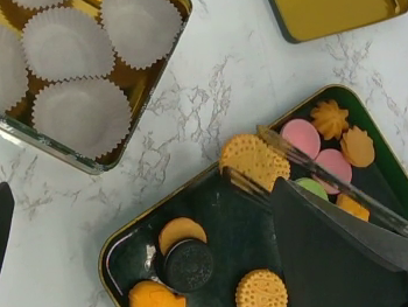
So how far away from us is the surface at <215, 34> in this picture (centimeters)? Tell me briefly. The range from the camera to the surface at <215, 34> is 46.1 cm.
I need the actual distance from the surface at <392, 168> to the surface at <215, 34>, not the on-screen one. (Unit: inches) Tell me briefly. The distance of the surface at <392, 168> from the surface at <215, 34> is about 9.0 in.
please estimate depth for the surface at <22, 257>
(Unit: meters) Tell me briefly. Looking through the camera, the surface at <22, 257> is about 0.358 m away.
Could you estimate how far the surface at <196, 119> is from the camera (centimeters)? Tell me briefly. From the viewpoint of this photo, the surface at <196, 119> is 43.8 cm away.
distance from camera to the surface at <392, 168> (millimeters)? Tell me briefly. The range from the camera to the surface at <392, 168> is 498 mm.
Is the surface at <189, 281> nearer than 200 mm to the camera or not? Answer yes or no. no
